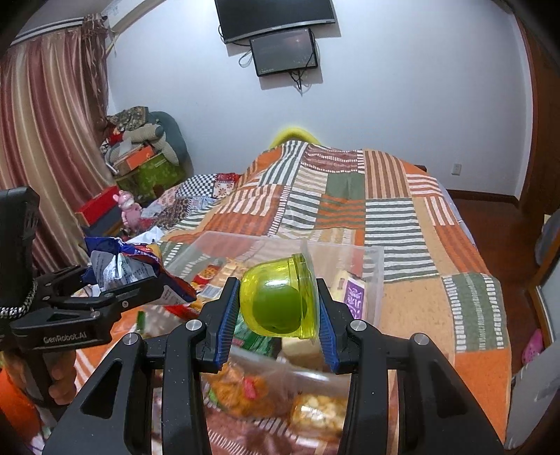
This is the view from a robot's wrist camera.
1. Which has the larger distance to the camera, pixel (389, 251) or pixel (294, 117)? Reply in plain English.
Pixel (294, 117) is farther.
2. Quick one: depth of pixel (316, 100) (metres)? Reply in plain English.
It's roughly 1.21 m from the lens.
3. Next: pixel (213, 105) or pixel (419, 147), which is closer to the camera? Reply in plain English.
The nearer one is pixel (419, 147).
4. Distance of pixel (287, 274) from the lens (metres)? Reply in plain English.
0.11 m from the camera.
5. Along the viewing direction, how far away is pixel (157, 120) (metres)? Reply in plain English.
Around 1.41 m.
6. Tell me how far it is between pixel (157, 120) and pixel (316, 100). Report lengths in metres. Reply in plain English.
It's about 1.25 m.
